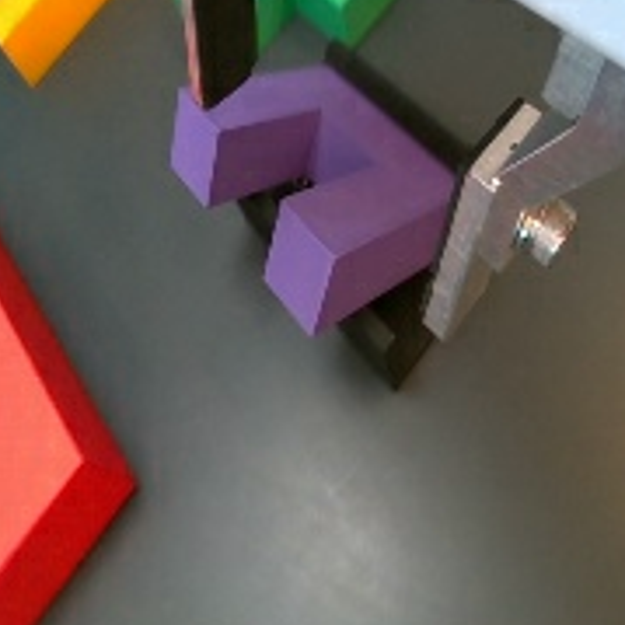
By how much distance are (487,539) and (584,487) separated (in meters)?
0.05

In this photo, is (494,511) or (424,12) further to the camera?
(424,12)

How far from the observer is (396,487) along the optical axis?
0.26 metres

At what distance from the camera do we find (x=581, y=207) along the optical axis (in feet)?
0.92

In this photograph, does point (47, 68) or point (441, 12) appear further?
point (47, 68)

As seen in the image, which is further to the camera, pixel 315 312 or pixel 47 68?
pixel 47 68

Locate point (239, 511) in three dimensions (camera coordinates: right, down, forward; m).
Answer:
(-0.037, 0.074, 0.274)

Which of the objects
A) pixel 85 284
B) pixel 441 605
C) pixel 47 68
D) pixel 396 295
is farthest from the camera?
pixel 47 68

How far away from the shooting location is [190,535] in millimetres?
275

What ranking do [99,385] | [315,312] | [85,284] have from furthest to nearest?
1. [85,284]
2. [99,385]
3. [315,312]

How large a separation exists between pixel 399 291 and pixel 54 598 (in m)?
0.21

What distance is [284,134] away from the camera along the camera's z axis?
25.7 centimetres

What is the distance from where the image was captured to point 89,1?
0.40 m

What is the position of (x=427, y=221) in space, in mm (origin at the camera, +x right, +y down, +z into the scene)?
(51, -30, 242)

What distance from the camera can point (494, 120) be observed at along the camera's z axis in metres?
0.30

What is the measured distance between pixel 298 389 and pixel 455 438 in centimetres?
8.0

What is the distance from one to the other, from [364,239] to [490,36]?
0.571 ft

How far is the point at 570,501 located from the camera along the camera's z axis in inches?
9.60

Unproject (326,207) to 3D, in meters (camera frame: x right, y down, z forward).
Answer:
(0.005, -0.031, 0.214)

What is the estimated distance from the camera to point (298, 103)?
263 millimetres

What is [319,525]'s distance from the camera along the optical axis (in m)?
0.26

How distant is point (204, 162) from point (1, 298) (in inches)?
5.32

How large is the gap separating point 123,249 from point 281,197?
0.11 meters
